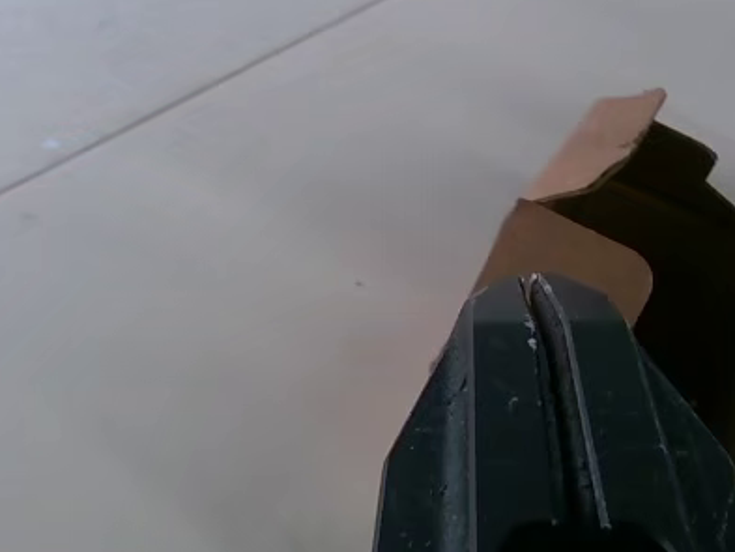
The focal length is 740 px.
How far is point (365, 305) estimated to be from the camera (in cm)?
24.7

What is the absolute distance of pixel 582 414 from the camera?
63mm

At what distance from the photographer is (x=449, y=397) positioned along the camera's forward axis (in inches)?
2.69

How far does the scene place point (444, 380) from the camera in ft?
0.232

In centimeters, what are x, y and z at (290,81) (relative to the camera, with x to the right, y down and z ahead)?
(-3.2, -8.3, 31.8)

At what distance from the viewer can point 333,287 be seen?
0.820 feet

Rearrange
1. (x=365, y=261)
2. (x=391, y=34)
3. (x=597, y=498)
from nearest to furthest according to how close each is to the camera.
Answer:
(x=597, y=498) → (x=365, y=261) → (x=391, y=34)

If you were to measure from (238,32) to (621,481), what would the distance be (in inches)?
12.37

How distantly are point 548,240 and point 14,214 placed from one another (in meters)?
0.182

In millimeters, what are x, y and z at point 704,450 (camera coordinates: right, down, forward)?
(29, 15, 62)

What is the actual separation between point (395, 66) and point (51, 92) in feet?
0.479

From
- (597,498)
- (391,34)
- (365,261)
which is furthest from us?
(391,34)

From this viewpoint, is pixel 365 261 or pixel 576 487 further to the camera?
pixel 365 261

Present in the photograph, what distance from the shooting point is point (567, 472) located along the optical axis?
6.1cm

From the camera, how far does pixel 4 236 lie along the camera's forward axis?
9.32 inches

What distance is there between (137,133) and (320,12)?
130 millimetres

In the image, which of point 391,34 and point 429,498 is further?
point 391,34

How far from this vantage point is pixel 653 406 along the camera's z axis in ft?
0.210

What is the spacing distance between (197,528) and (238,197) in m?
0.120

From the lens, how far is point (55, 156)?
0.859ft

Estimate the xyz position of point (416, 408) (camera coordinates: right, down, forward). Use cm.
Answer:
(0.5, 1.2, 6.9)

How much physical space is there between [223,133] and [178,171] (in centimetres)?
2.7

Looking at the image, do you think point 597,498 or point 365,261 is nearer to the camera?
point 597,498
